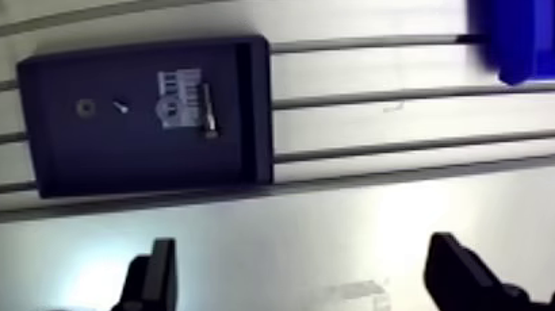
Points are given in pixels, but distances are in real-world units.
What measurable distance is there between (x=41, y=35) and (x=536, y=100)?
1.560 feet

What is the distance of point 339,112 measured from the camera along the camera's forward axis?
1.524 ft

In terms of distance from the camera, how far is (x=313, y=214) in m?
0.485

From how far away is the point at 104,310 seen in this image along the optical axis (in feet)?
1.628

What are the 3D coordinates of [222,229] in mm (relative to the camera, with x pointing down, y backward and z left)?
(69, -480, 51)

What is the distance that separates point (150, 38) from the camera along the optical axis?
42.3 cm

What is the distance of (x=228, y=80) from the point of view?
437 millimetres

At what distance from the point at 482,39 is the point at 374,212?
0.649 ft

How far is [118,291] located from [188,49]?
250 millimetres

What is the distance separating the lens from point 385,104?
46.6 cm

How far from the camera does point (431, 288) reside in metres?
0.168

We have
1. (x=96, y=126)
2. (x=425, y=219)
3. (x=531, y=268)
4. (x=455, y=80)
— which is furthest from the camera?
(x=531, y=268)

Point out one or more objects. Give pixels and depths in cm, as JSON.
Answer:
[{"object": "striped pale label", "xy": [173, 83], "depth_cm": 43.1}, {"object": "tabletop", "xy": [387, 64], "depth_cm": 45.4}, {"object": "tray", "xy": [54, 153], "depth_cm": 43.9}]

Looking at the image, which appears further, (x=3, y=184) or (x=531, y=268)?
(x=531, y=268)

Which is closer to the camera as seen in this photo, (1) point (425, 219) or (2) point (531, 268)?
(1) point (425, 219)

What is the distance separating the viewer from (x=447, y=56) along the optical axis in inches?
18.01

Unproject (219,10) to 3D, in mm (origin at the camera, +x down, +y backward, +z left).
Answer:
(-122, -422, 46)

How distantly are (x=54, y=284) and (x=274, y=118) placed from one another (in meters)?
0.275
